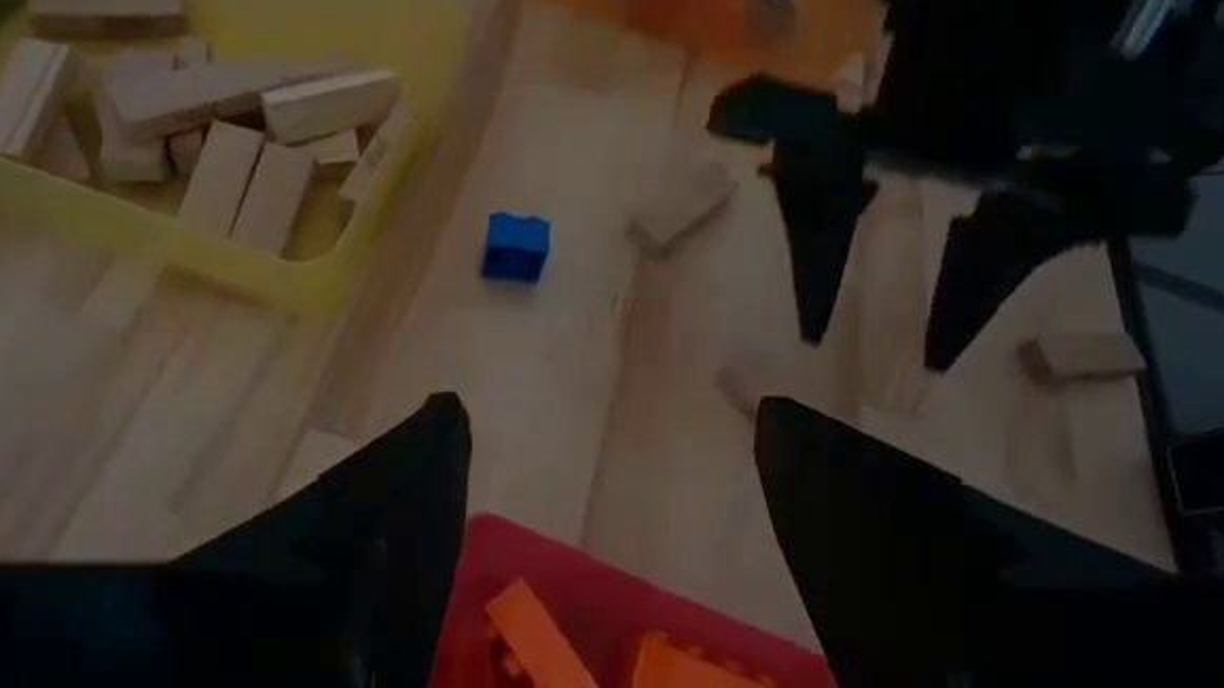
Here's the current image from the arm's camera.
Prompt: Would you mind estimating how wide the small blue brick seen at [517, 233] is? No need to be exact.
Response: I'd put it at 3 cm.

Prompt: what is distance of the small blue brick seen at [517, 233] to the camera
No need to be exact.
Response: Depth: 35 cm.

